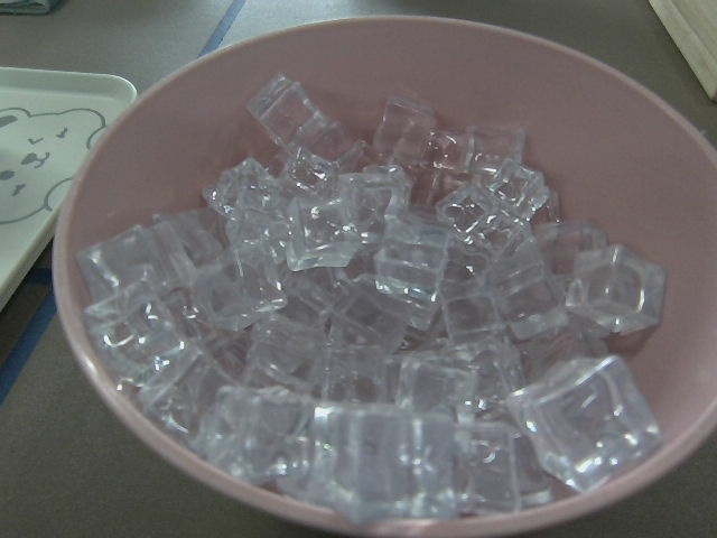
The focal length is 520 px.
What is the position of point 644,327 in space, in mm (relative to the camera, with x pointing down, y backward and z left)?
(19, -175, -96)

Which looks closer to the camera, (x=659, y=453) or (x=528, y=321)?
(x=659, y=453)

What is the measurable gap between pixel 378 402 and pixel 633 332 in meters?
0.092

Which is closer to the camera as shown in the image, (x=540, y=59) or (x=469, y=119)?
(x=540, y=59)

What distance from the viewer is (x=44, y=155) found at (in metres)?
0.312

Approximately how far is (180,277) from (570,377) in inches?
4.55

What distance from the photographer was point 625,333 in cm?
18.2

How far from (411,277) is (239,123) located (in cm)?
9.8

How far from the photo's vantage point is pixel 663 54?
38.6 cm

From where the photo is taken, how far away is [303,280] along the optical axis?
0.198 m

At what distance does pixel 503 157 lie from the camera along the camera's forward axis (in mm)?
225

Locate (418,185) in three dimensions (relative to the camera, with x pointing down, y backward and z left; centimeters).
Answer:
(-4.0, -23.8, -2.7)

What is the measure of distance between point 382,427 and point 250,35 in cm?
37.7

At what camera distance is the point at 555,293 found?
0.623 ft

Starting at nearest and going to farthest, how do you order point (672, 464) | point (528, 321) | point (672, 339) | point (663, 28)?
point (672, 464) < point (672, 339) < point (528, 321) < point (663, 28)

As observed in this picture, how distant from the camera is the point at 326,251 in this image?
0.643 ft

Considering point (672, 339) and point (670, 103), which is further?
point (670, 103)

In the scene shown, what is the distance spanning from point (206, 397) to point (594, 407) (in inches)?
3.67

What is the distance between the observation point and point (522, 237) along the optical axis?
0.675 feet

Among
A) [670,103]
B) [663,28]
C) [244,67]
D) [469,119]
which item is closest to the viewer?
[244,67]

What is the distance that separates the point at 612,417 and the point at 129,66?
387 mm

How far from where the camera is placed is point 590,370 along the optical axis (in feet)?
0.413

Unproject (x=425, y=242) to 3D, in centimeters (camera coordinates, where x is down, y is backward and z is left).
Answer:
(-1.1, -19.7, -2.5)
